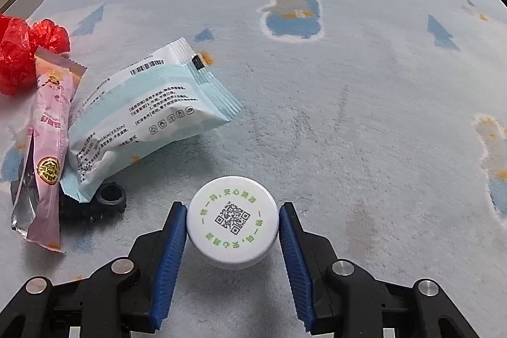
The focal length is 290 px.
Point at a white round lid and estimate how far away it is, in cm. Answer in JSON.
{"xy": [231, 223], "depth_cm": 11.4}
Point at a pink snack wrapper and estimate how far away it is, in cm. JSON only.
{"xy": [58, 75], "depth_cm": 15.9}
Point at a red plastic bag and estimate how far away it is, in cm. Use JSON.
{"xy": [11, 43], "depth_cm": 17.9}
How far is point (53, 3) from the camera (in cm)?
30.5
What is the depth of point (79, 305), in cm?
6.3
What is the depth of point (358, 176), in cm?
15.0
